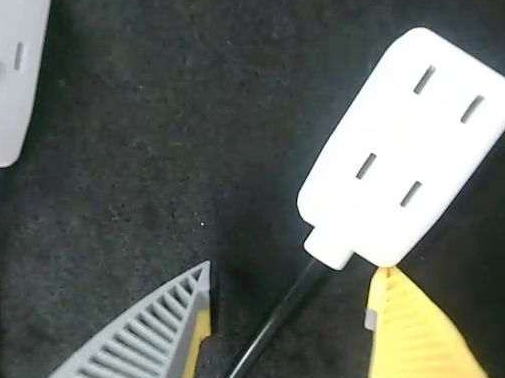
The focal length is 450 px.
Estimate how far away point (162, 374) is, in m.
0.089
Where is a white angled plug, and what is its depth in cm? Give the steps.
Location: (432, 109)
Edges: (329, 265), (469, 55)
Size in the image = √((469 − 329)² + (265 − 55)²) = 252 px
True size ≈ 5.7 cm
Depth = focal length × true size / size in the image = 450 × 5.7 / 252 = 10.2 cm
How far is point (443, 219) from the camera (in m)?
0.123
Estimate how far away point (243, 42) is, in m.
0.120
